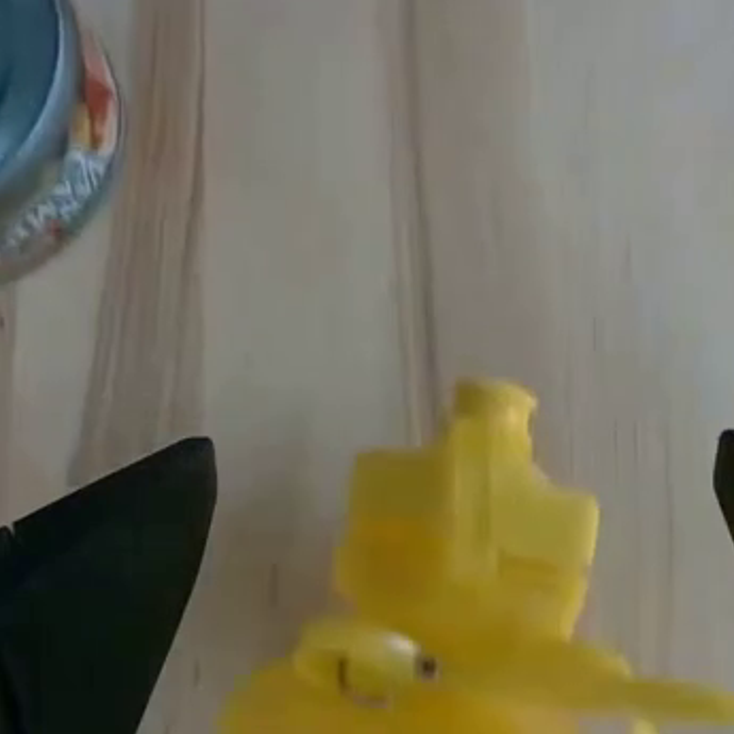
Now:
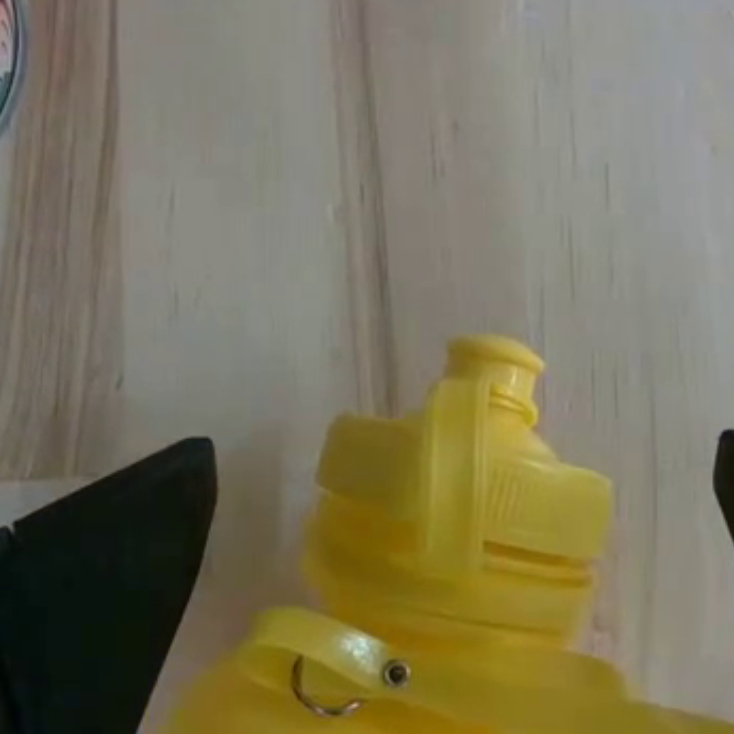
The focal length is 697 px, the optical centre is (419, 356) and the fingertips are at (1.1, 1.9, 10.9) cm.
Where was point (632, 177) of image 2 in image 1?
[647, 255]
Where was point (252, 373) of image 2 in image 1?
[314, 412]
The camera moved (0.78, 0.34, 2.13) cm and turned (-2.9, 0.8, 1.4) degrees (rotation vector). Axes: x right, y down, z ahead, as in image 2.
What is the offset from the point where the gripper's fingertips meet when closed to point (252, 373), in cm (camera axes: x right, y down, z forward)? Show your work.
Match in image 1: (314, 412)
Lens distortion: small
Corrected for the turn = (314, 412) rotated by (2.9, -0.8, -1.4) degrees = (305, 379)
Disparity in x = 305 - 252 = 53 px
Pixels from centre = 305 - 419 = -114 px
Depth = (focal length × move right - pixels from centre × move ahead) / disparity = (697 × 0.78 - (-114) × 2.13) / 53 = (543.66 - (-242.82)) / 53 = 786.48 / 53 = 14.8 cm
Right of the camera = (x - centre x) × depth / focal length = (252 - 419) × 14.8 / 697 = -3.5 cm
Down from the camera = (y - centre y) × depth / focal length = (373 - 356) × 14.8 / 697 = 0.4 cm
From the fingertips = (right, down, depth) - fingertips = (-3.5, 0.4, 14.8) - (1.1, 1.9, 10.9) = (-4.6, -1.5, 3.9) cm
Between the fingers? no
